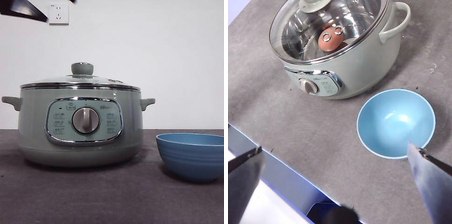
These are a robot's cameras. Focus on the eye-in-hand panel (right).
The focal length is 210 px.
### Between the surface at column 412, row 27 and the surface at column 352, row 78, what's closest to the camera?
surface at column 352, row 78

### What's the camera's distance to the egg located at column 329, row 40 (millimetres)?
433

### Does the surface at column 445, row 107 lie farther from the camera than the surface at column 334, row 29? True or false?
false

